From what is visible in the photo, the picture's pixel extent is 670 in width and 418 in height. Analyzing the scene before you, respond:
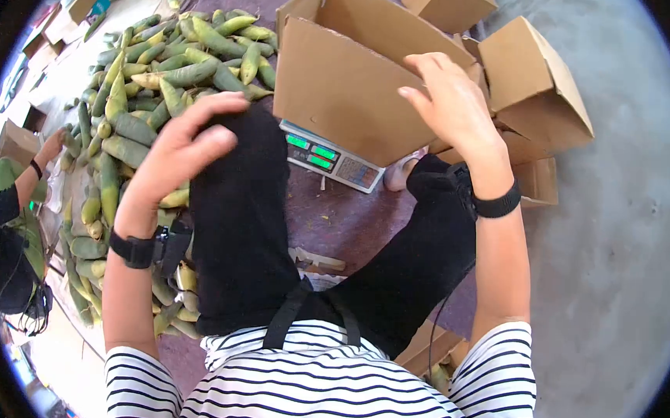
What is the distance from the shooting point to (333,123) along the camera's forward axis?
541 mm

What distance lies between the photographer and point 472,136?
191mm

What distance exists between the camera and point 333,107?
47.4 cm

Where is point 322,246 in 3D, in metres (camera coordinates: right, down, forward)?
(-0.037, 0.113, 0.709)

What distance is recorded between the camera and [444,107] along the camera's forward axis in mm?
202

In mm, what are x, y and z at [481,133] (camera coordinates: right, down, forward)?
(138, -73, 188)

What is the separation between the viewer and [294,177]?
0.69 meters

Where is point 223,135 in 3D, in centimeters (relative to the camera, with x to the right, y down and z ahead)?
(-9.4, -6.2, 18.0)

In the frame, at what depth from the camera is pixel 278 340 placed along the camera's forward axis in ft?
0.93

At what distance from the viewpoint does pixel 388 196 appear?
74.0cm

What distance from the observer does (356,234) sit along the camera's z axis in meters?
0.73

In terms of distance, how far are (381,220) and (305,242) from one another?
24.4 cm

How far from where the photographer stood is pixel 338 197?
2.354 ft

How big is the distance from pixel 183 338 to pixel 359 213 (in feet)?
2.42
